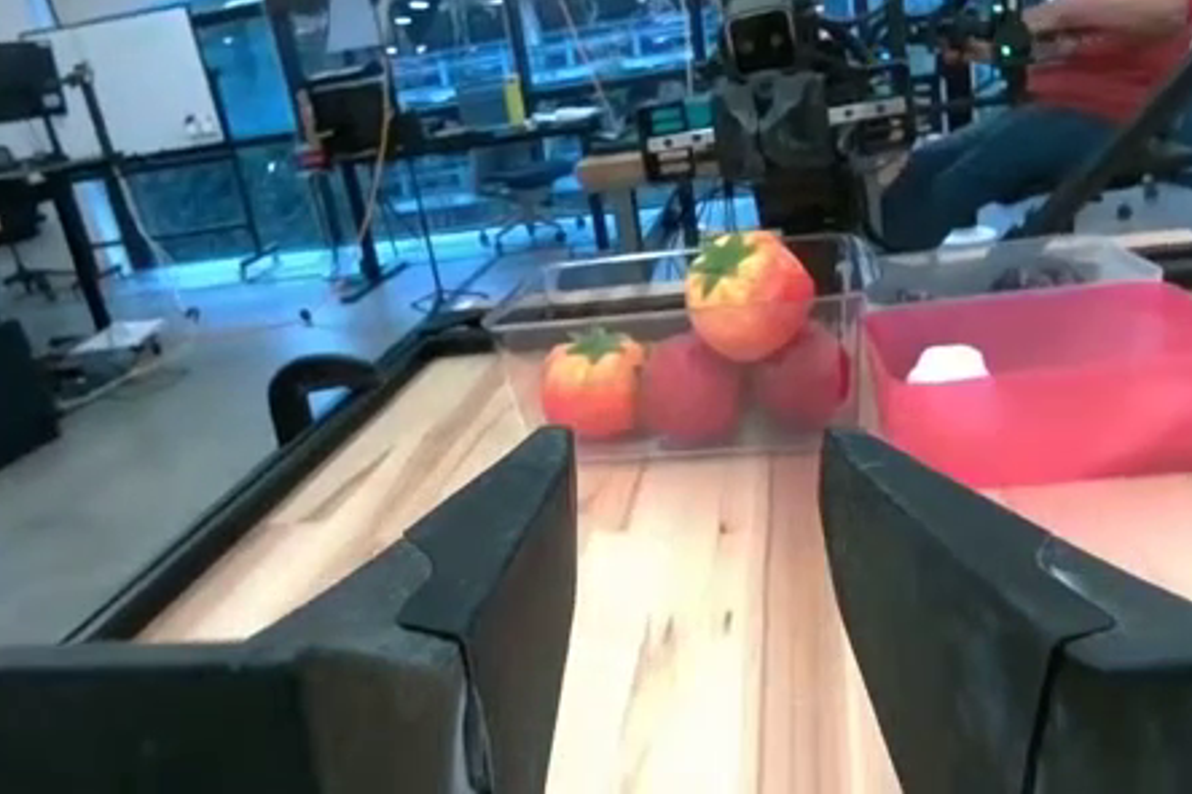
Q: Judging by the image, how wide do you think the large red ball located at x=691, y=379 is? No need to be exact.
A: ~6 cm
Q: Determine the distance from the red tray located at x=1112, y=395 to the large red ball located at x=691, y=379. No need to be exact.
A: ~22 cm
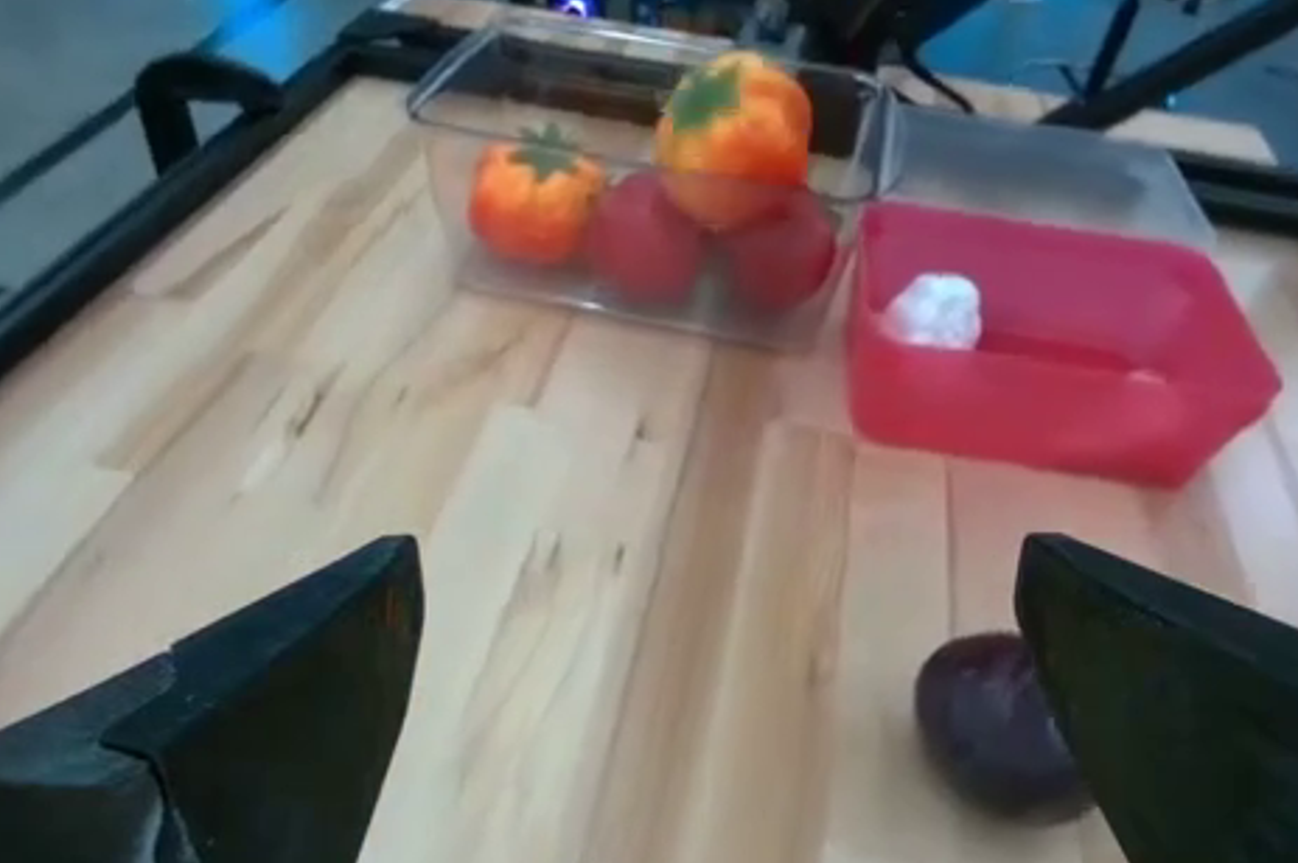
Q: Determine the distance from the large red ball located at x=643, y=245 to the dark purple foil-skinned ball located at x=993, y=738. No need to be exact.
A: ~28 cm
